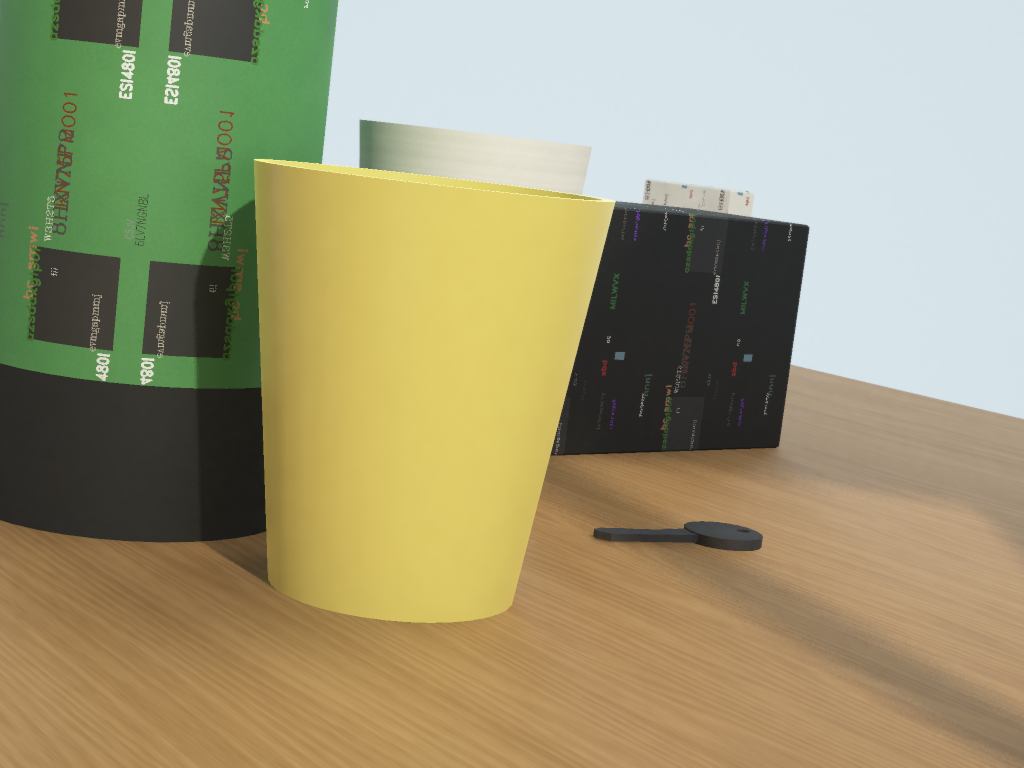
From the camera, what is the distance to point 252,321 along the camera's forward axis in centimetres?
44.1

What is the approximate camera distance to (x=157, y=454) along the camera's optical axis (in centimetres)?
43.2

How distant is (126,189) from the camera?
420mm

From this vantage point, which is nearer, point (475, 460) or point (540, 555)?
point (475, 460)

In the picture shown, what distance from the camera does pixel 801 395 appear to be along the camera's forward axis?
891 millimetres

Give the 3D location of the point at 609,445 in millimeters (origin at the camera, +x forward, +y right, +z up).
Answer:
(644, 37, -23)

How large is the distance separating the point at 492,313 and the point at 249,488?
108 mm

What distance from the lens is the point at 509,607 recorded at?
1.357 ft

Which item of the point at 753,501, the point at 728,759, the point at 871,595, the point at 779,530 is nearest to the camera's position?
the point at 728,759

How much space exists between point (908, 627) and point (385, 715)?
6.65 inches

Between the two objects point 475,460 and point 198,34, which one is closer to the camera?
point 475,460

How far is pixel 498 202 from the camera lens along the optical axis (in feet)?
1.206

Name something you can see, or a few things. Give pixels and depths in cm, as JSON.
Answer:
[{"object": "key", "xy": [691, 534], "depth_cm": 50.7}]

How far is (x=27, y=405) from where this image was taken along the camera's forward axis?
0.432 m

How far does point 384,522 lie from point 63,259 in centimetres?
11.1

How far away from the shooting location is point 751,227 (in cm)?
67.3

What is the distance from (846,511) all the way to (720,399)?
105 mm

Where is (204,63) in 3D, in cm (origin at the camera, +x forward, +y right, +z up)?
(42.0, -7.5, 7.8)
